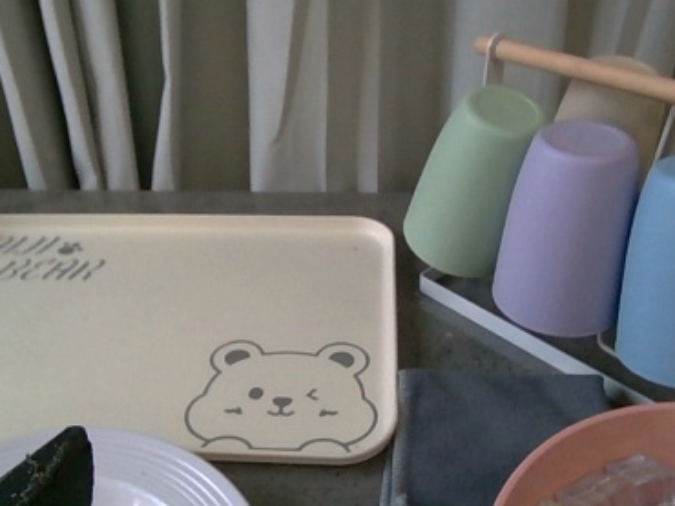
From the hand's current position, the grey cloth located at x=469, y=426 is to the right.
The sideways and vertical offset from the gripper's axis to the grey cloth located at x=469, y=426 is 6.7 centimeters right and 20.0 centimeters down.
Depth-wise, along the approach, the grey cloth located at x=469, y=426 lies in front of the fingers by 23.7 centimeters.
